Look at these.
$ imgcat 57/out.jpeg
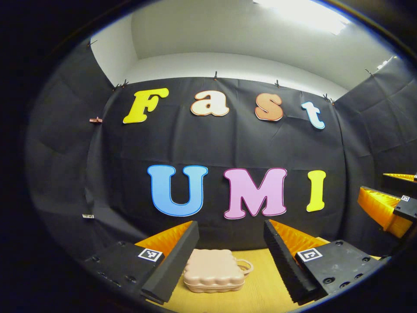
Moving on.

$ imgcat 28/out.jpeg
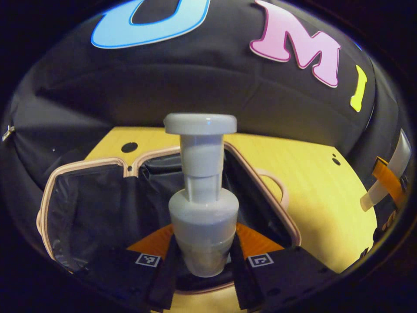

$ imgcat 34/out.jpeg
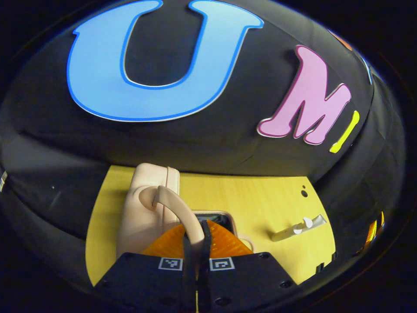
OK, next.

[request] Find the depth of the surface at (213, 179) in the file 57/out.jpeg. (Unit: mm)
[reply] 722 mm
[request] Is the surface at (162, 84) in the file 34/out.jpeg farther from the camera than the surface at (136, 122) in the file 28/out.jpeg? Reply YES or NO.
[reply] NO
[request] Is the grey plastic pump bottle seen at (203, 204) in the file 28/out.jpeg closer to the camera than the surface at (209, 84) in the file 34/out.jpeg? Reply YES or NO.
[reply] YES
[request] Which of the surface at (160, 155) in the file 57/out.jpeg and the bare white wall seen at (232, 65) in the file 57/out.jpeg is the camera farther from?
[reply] The bare white wall seen at (232, 65) in the file 57/out.jpeg
